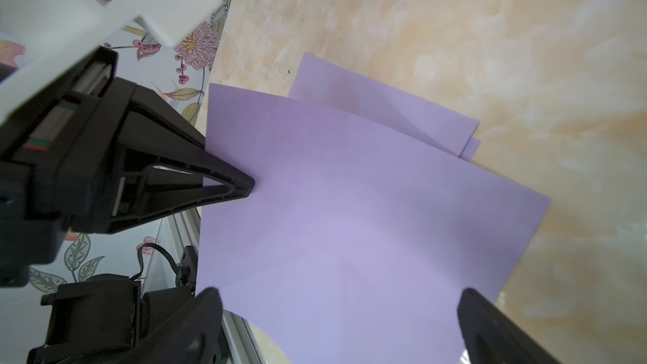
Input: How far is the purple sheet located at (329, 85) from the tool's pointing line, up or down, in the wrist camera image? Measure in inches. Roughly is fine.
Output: up 2 in
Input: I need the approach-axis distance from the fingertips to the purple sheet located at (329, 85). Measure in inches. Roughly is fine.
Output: 7 in
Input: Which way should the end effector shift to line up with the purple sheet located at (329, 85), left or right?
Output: left
